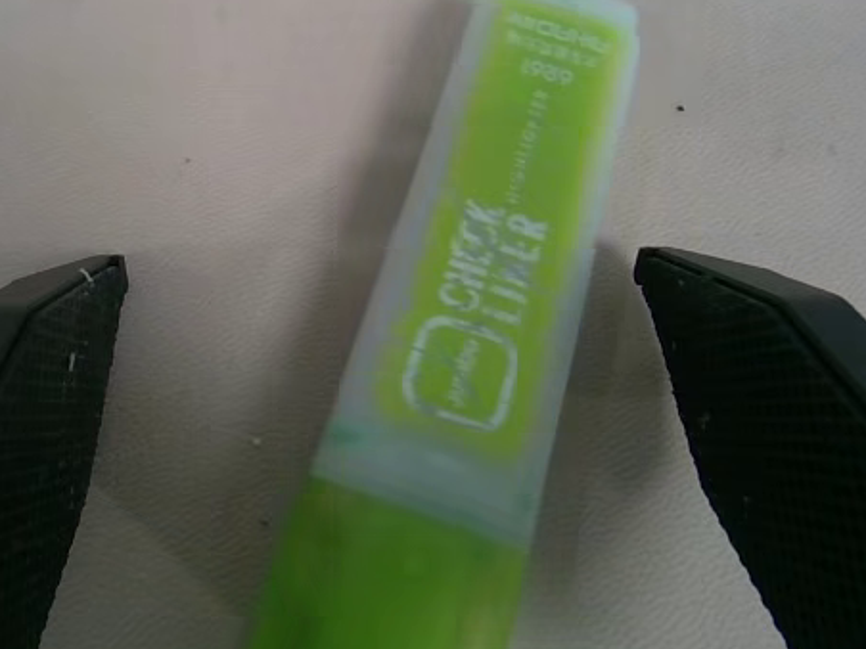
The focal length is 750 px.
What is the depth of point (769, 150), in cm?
12.3
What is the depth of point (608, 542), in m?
0.092
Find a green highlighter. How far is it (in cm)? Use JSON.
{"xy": [399, 563], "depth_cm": 7.6}
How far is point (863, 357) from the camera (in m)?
0.066
